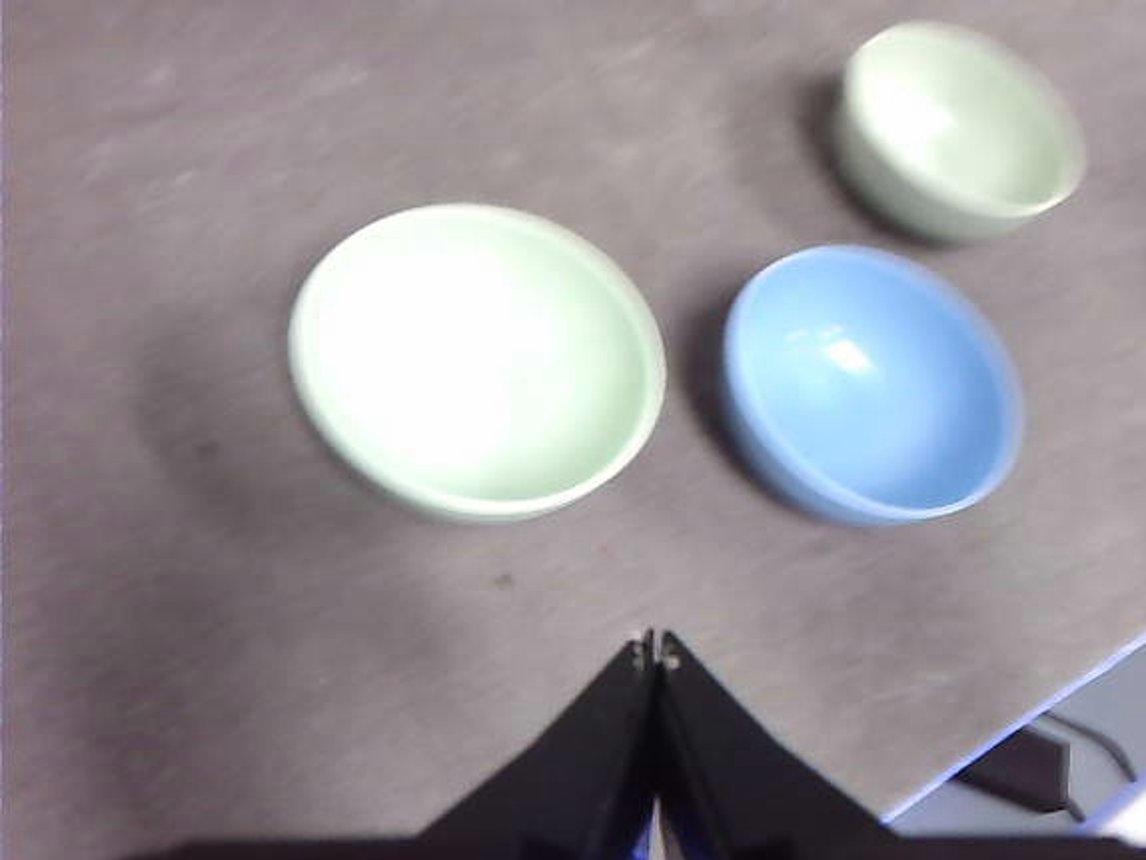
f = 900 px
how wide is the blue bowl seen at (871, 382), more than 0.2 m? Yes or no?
no
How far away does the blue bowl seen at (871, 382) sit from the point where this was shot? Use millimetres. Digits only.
452
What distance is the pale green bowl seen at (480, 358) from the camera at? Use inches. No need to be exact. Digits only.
16
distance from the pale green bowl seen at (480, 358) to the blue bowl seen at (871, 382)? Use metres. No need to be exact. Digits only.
0.19
